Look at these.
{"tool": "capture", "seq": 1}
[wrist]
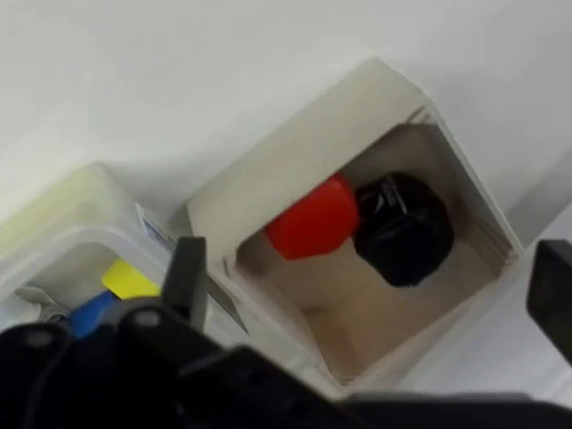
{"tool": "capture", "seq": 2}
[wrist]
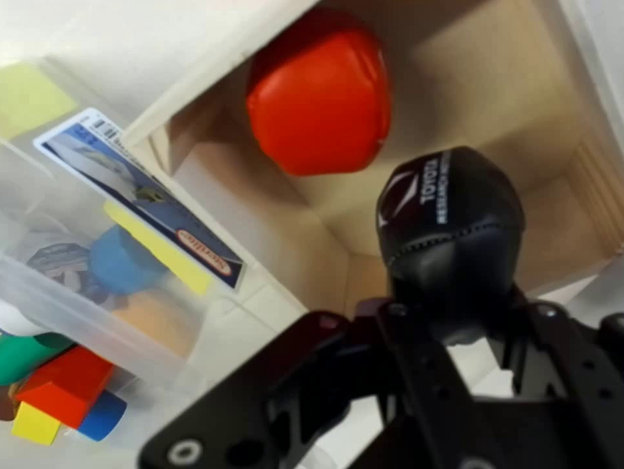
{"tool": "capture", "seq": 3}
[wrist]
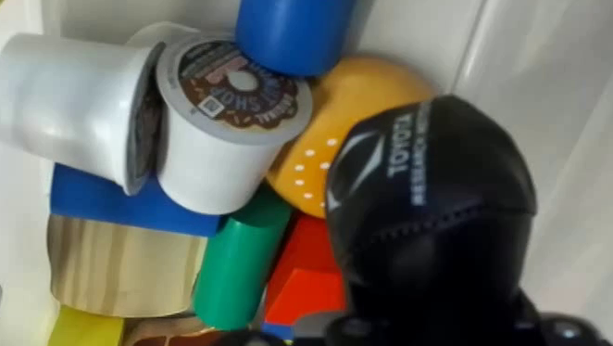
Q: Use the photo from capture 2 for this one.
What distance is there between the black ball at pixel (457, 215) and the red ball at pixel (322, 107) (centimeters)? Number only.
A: 5.9
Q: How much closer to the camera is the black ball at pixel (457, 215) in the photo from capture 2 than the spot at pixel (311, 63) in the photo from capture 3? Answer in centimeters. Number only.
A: 9.1
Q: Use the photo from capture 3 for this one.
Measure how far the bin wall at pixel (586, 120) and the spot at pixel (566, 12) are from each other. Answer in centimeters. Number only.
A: 5.0
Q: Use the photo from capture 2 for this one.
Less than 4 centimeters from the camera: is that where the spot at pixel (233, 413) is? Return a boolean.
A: false
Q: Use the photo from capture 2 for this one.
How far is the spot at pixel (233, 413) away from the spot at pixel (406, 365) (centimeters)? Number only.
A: 3.5
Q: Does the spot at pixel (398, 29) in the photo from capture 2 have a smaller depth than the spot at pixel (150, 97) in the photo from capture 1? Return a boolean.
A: true
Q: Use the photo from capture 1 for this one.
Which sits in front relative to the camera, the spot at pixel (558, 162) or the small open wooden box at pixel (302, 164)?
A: small open wooden box at pixel (302, 164)
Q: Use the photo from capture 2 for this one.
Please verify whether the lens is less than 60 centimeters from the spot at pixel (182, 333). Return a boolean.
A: true
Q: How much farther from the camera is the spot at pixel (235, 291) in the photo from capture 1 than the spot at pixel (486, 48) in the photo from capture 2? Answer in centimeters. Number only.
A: 11.9
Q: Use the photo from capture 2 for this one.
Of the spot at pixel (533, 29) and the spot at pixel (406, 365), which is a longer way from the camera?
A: spot at pixel (533, 29)
